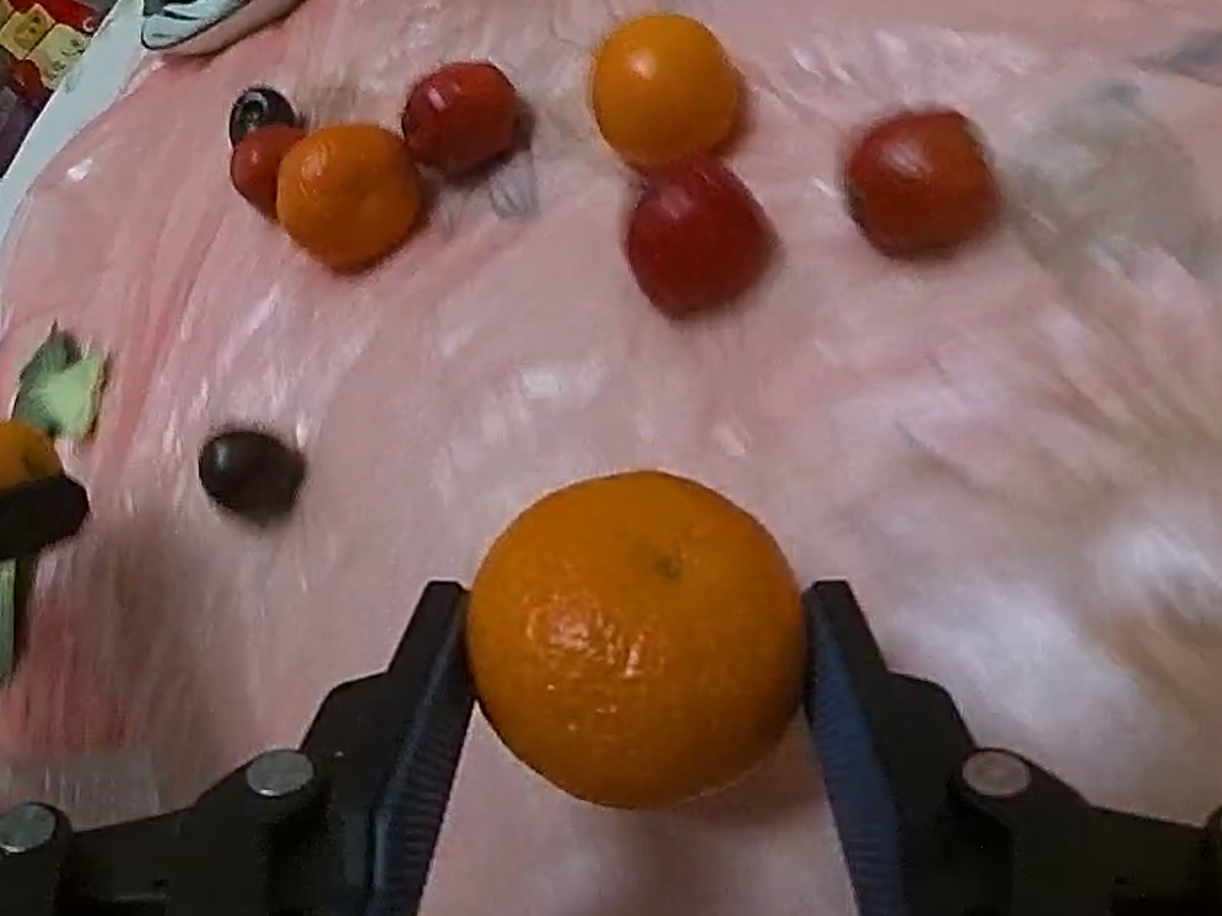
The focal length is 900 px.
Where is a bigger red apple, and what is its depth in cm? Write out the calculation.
Pixel: (697, 239)
Edges: (661, 169), (728, 303)
Size in the image = sqrt((728 - 661)**2 + (303 - 169)**2) = 150 px
True size ~ 3.3 cm
Depth = focal length * true size / size in the image = 900 * 3.3 / 150 = 19.8 cm
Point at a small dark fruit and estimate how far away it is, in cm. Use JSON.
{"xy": [254, 474], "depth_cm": 21.9}
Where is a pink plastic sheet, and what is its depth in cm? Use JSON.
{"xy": [1221, 481], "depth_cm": 13.1}
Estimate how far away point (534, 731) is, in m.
0.099
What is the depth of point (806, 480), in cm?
16.4
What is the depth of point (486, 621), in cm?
10.6
